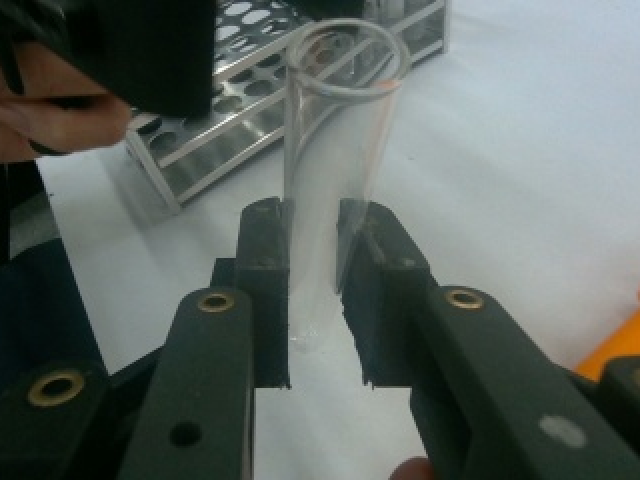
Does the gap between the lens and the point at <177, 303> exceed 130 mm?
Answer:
yep
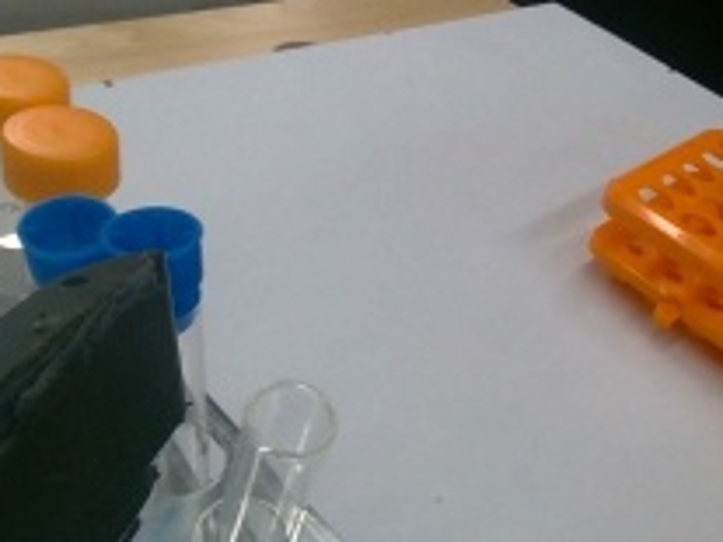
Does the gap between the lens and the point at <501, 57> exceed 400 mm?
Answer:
yep
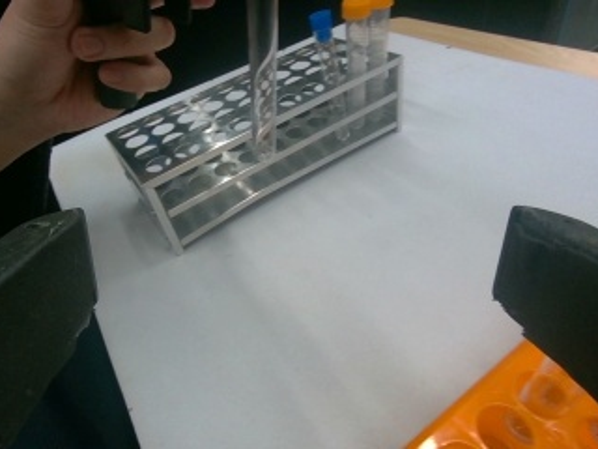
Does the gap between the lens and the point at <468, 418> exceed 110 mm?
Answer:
yep
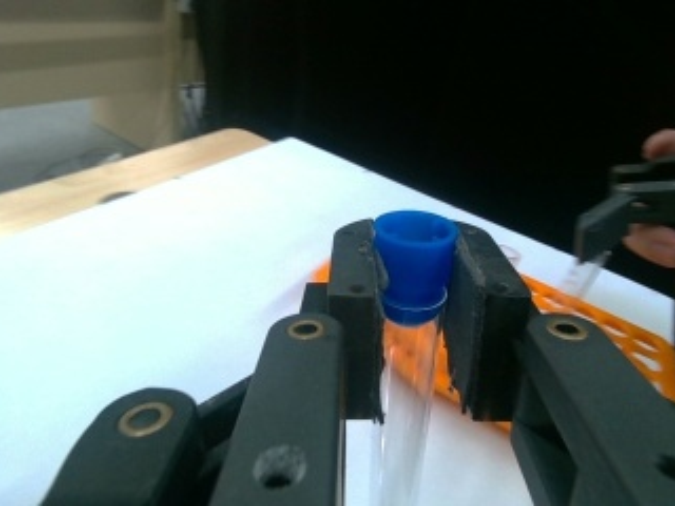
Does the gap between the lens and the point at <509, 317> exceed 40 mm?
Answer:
yep
